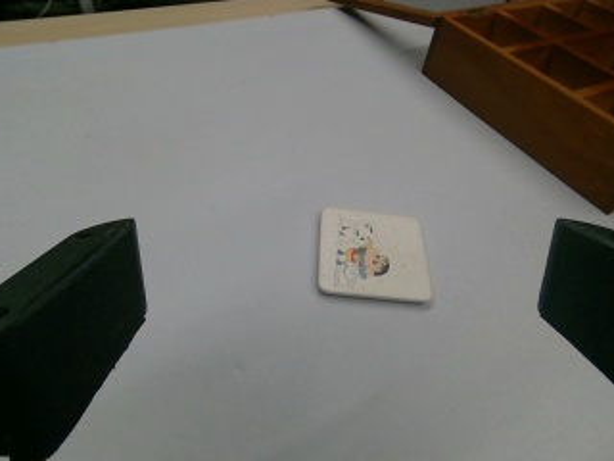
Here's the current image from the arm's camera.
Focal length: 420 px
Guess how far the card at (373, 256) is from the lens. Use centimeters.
It's 21.8 cm away.
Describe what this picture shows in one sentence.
Two dark gripper fingers frame a pale square tile with a cartoon print on a white surface, with a compartmented wooden box in the upper right corner.
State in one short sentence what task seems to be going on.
A gripper seems to be getting ready to pick up a flat square tile from a white surface.
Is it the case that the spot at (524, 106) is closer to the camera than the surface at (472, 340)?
No
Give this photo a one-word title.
Tile
